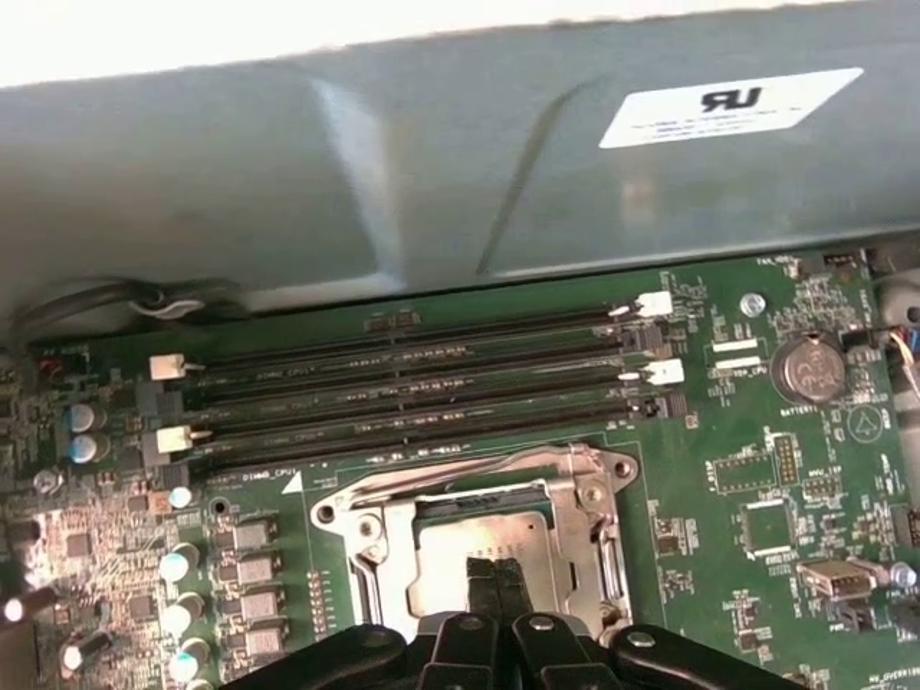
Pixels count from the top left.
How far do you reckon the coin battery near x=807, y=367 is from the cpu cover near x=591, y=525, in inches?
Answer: They're about 3.4 inches apart.
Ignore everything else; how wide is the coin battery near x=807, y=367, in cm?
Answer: Probably around 2.3 centimetres.
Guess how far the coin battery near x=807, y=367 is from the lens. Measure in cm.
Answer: Around 18.2 centimetres.
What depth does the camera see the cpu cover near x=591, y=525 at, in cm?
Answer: Close to 17.5 centimetres.
